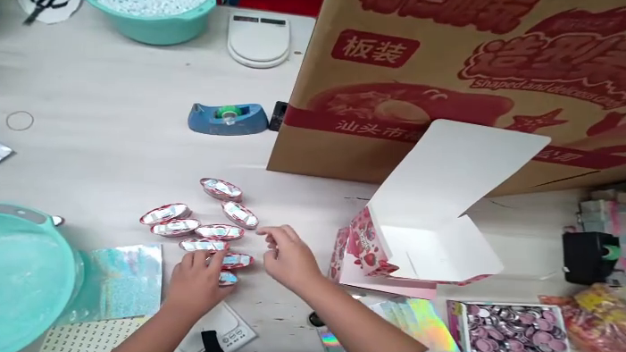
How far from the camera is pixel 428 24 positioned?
283 mm

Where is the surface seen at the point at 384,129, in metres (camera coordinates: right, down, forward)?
(0.101, -0.087, 0.457)

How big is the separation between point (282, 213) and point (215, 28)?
0.667 metres

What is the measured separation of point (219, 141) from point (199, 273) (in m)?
0.409

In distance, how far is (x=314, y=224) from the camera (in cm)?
64.6

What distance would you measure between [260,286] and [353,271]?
0.190 meters

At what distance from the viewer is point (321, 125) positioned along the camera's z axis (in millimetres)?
452

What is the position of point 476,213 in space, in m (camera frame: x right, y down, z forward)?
(0.410, 0.137, 0.787)

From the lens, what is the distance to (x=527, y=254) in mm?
769

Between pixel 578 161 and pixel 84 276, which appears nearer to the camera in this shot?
pixel 84 276

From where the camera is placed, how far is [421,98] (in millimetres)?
384

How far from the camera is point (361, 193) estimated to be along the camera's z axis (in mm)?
690

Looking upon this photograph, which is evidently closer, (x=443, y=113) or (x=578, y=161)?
(x=443, y=113)

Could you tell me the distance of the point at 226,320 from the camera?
1.483 feet

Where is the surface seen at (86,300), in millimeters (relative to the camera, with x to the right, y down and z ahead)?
(-433, 315, 439)

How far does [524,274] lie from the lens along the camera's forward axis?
2.424 ft

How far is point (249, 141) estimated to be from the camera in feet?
2.229

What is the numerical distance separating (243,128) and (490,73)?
0.450 metres

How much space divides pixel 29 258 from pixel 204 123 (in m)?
0.503

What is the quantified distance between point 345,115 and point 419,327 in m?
0.578
